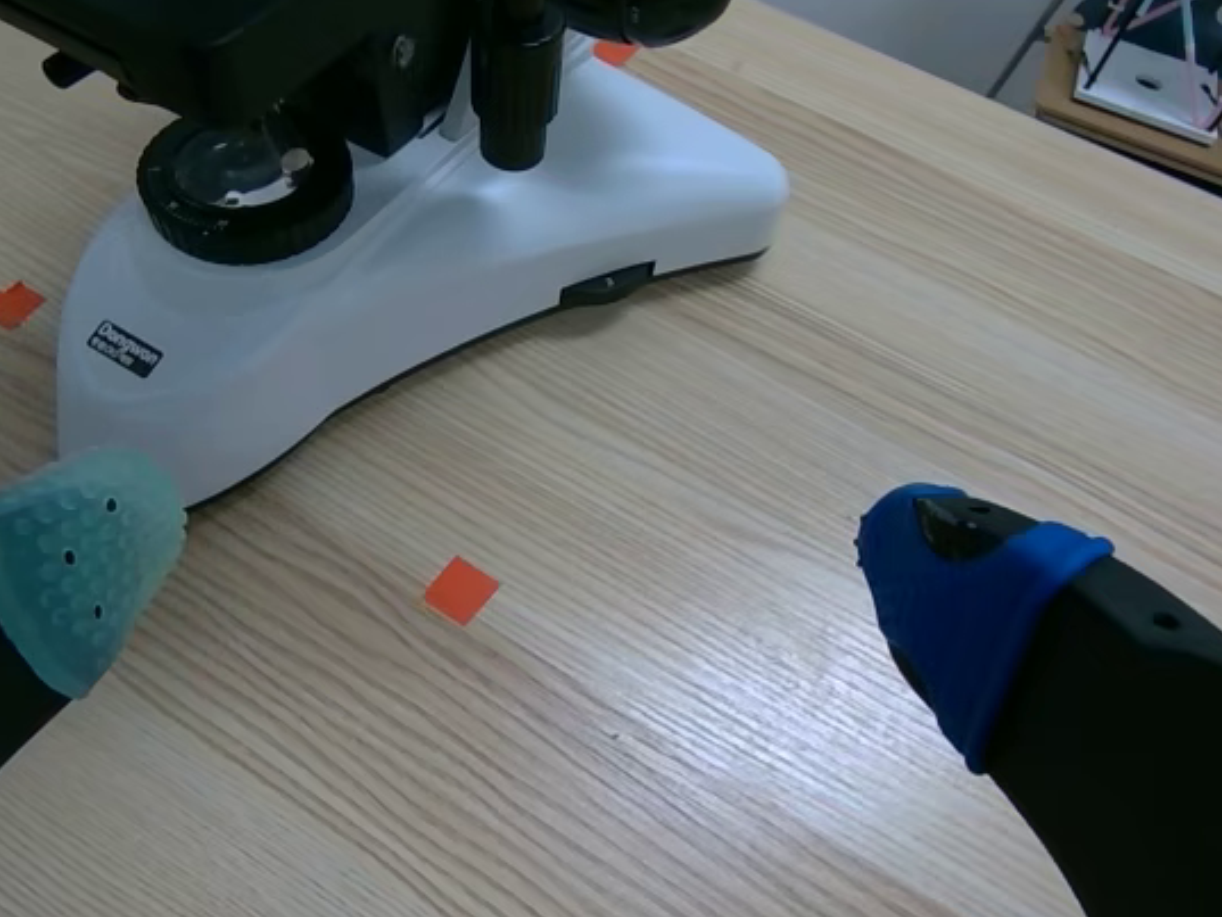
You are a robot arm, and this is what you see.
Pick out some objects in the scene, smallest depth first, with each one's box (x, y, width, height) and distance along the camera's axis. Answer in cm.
- orange tape square: [426, 557, 75, 69], 30.4 cm
- orange tape square: [594, 41, 45, 25], 46.3 cm

